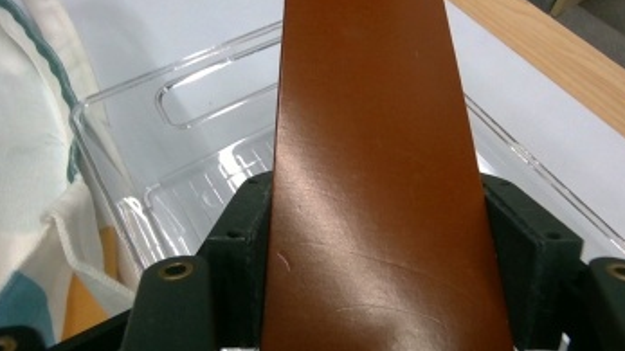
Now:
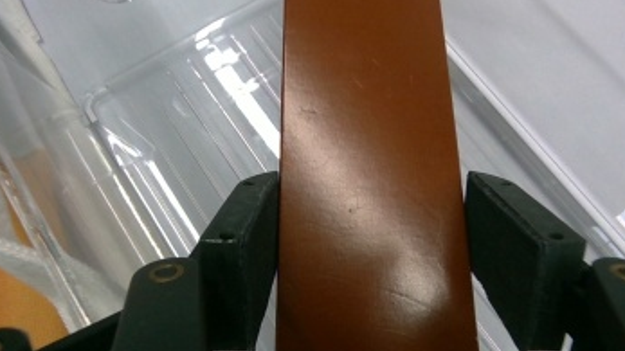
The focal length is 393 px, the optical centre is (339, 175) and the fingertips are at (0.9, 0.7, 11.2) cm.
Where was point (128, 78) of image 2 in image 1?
[175, 177]
